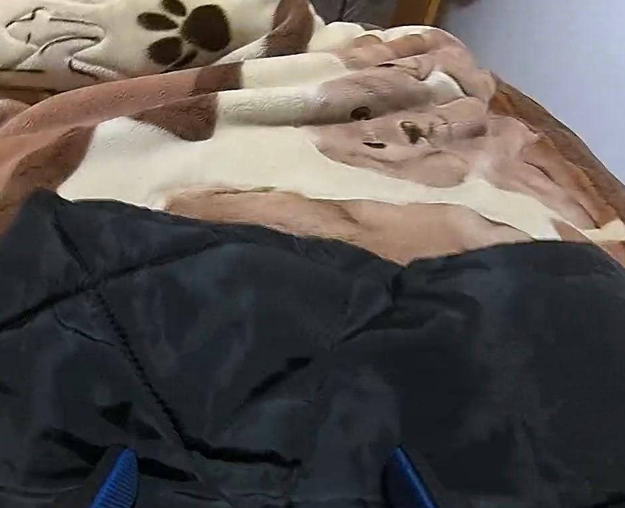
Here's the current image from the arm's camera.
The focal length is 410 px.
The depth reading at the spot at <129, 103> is 43.6 centimeters.
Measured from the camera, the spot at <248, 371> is 12.3 centimeters away.
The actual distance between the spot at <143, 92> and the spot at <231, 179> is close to 20.2 centimeters.
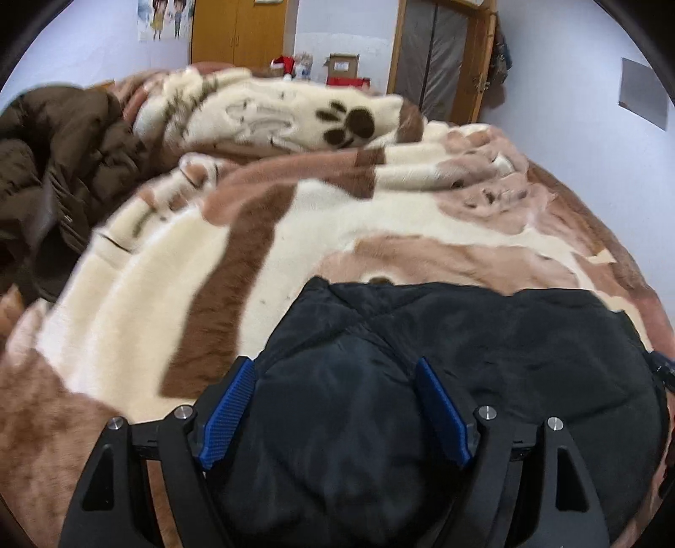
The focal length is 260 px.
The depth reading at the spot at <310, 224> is 32.3 centimeters.
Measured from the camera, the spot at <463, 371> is 12.0 centimeters away.
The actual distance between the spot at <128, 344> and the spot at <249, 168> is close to 36.4 centimeters.
